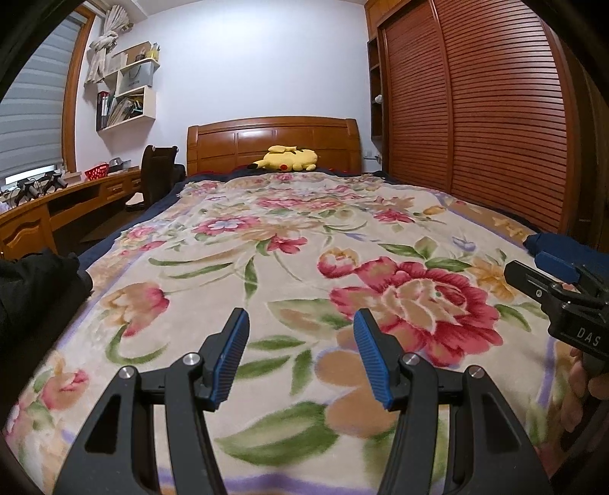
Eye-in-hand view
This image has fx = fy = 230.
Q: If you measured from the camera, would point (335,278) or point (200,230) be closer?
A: point (335,278)
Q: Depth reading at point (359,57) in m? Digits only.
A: 1.601
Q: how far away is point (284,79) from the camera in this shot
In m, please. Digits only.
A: 1.630
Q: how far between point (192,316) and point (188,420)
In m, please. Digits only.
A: 0.281
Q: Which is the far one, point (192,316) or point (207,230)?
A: point (207,230)
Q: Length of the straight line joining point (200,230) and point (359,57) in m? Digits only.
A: 2.202
